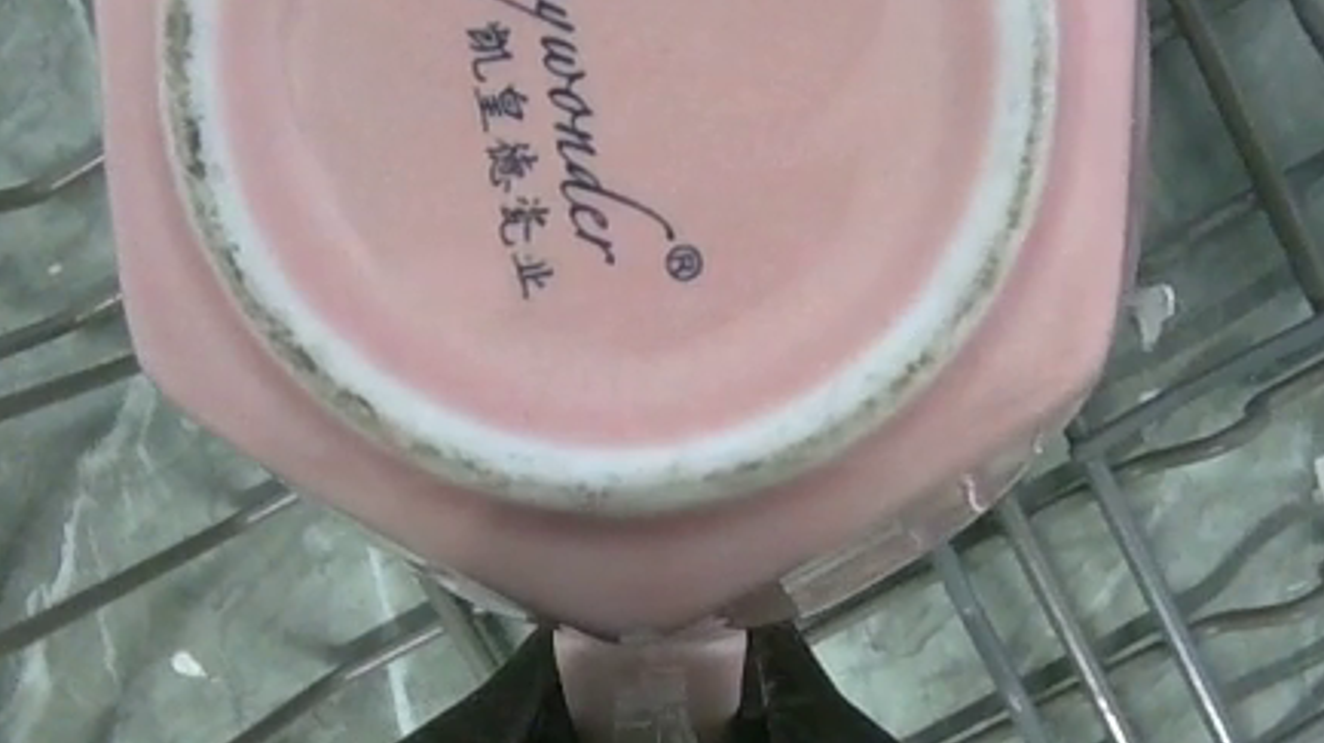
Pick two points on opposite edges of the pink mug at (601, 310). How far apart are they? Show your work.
Actual size ≈ 7.5 cm
Endpoints: (129, 310), (1114, 310)
Apparent size = 1114 − 129 = 985 px
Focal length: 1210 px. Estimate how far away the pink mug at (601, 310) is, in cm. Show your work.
Distance from the camera = focal length × actual size ÷ apparent size = 1210 × 7.5 ÷ 985 = 9.2 cm
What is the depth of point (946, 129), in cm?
8.7
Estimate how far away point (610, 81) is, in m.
0.087
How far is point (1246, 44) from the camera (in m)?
0.183
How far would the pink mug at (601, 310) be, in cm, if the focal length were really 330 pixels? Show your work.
Distance from the camera = focal length × actual size ÷ apparent size = 330 × 7.5 ÷ 985 = 2.5 cm
